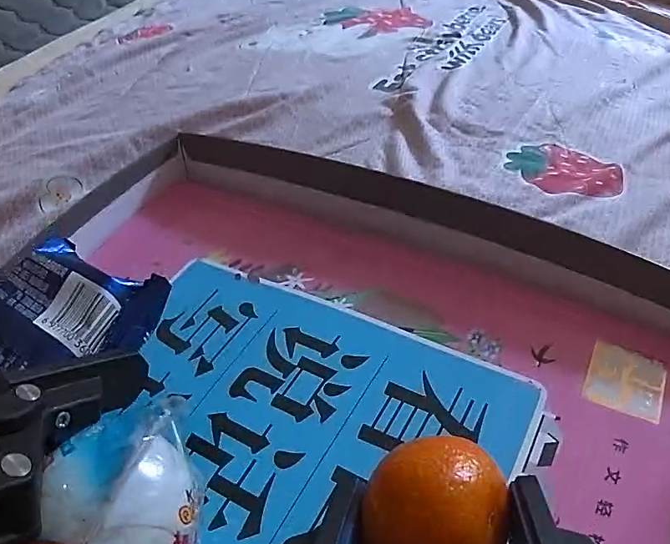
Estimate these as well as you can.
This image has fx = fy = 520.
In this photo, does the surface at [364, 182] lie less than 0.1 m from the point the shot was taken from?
no

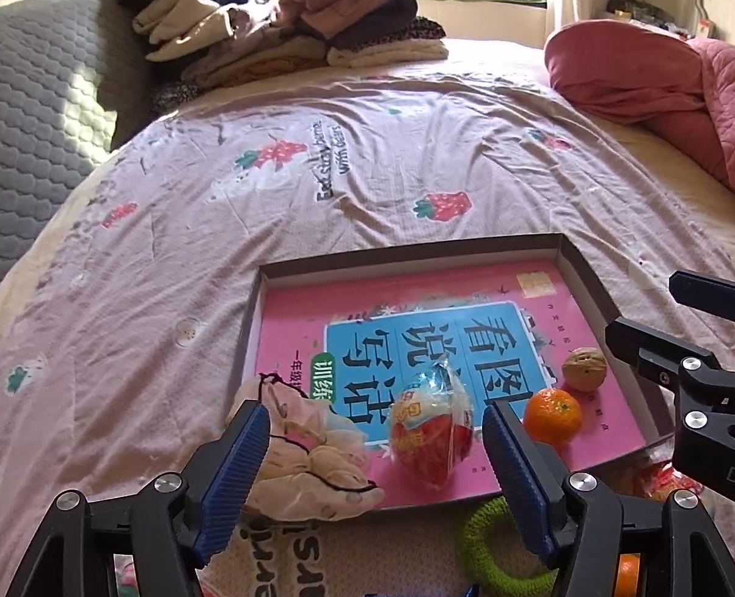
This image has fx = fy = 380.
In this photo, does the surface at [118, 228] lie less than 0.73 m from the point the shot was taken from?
yes

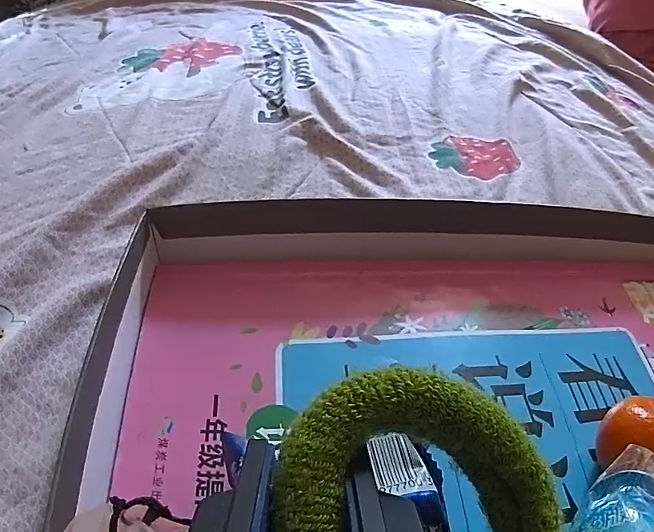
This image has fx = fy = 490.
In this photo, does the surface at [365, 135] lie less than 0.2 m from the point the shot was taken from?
no

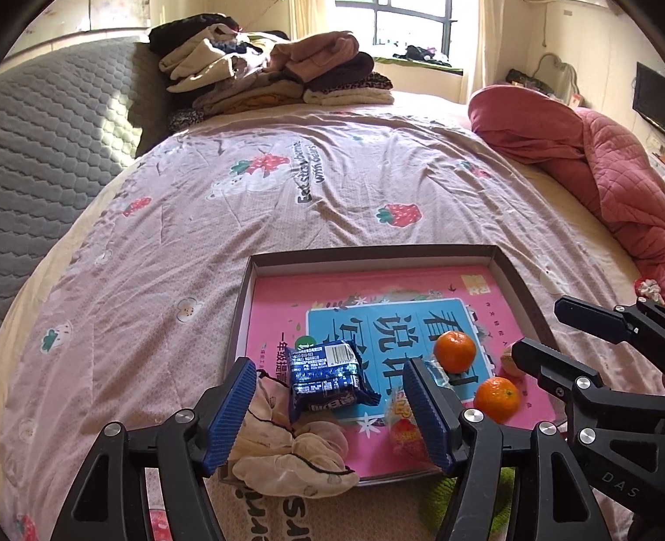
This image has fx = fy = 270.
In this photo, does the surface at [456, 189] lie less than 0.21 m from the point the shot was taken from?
no

